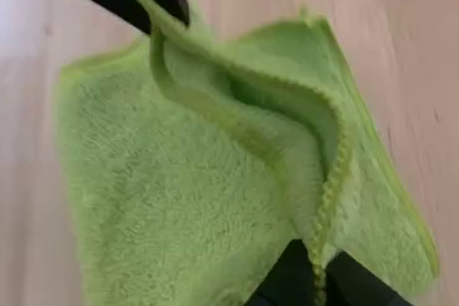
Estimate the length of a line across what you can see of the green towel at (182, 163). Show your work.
Actual size: about 15.1 cm
Edges: (68, 184), (375, 130)
Apparent size = sqrt((375 - 68)^2 + (184 - 130)^2) = 312 px
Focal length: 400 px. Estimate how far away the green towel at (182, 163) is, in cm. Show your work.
Depth = focal length * actual size / apparent size = 400 * 15.1 / 312 = 19.4 cm
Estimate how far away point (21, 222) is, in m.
0.20
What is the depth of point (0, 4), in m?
0.24
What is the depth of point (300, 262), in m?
0.09
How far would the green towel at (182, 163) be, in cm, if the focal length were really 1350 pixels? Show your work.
Depth = focal length * actual size / apparent size = 1350 * 15.1 / 312 = 65.3 cm
